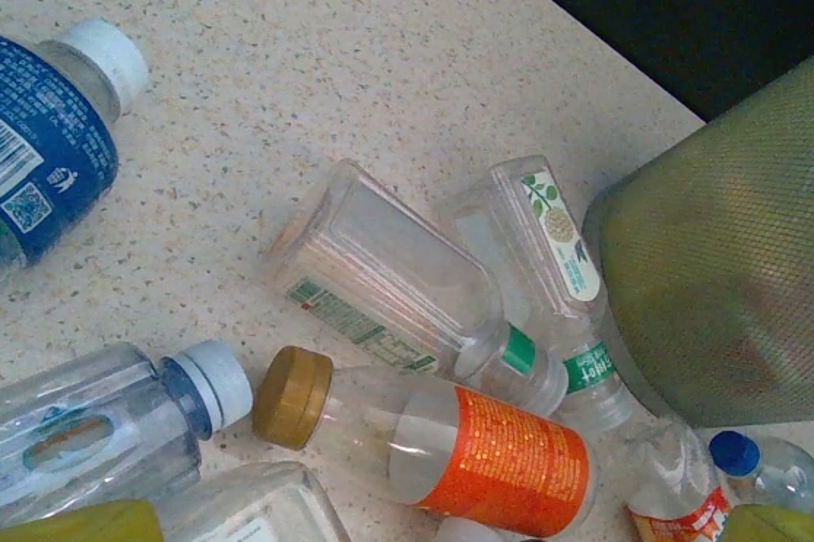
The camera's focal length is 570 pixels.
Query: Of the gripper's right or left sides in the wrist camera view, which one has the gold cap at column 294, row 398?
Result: Left.
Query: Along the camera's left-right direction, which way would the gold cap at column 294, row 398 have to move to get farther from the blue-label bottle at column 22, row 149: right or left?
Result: Right.
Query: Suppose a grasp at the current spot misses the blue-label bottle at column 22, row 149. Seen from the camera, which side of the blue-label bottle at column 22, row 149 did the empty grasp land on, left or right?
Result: Right.
